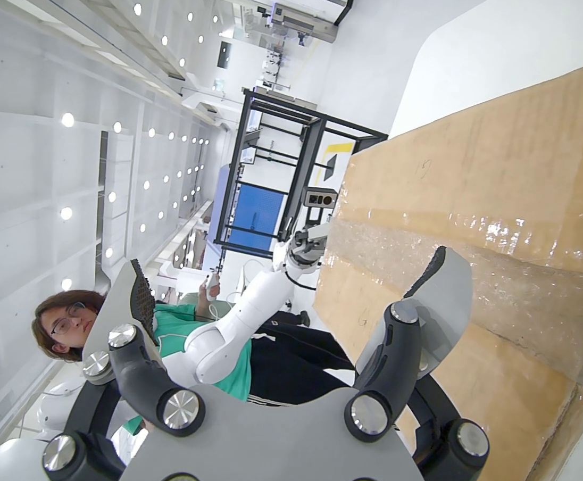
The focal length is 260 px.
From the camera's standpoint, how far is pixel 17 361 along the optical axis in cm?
368.2

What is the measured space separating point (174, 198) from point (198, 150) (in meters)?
1.348

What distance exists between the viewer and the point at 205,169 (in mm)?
6272

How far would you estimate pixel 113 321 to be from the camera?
0.080 m

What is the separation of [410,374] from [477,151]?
0.167 meters

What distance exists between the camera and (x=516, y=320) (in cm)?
13.4

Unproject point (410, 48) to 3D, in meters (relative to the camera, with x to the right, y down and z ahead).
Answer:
(0.900, -1.465, 1.861)

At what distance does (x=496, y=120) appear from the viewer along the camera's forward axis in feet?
0.509

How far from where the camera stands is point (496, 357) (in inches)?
5.56

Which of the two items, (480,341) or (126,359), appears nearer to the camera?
(126,359)

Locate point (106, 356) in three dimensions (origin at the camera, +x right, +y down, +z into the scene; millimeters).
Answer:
(-53, 33, 70)

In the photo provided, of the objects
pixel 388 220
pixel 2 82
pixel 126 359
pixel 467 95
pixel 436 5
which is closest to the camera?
pixel 126 359

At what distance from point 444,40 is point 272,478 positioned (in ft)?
2.107

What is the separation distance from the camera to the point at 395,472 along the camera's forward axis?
0.051 meters

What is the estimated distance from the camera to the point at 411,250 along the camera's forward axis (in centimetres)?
22.1

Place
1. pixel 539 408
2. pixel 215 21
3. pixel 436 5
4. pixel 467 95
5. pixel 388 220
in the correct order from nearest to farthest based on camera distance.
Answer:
pixel 539 408 < pixel 388 220 < pixel 467 95 < pixel 436 5 < pixel 215 21

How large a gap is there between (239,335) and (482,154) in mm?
598

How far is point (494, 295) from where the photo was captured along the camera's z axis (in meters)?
0.147

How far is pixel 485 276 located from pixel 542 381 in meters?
0.059

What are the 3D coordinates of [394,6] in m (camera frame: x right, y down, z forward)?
(0.940, -2.158, 2.194)

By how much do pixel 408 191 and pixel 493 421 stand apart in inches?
6.99

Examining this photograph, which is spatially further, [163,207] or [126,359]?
[163,207]

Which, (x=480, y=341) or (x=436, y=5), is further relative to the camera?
(x=436, y=5)
